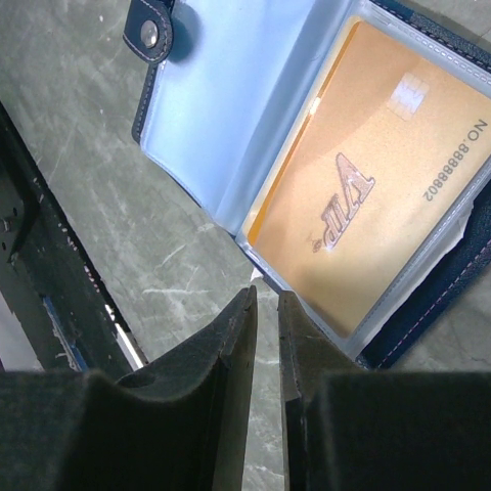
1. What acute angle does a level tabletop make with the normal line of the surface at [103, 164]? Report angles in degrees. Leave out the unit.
90
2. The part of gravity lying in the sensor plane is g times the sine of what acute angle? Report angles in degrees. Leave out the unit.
44
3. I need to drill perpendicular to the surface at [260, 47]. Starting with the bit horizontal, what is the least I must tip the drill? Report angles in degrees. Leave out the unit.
87
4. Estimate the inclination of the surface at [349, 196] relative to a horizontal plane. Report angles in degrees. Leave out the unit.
1
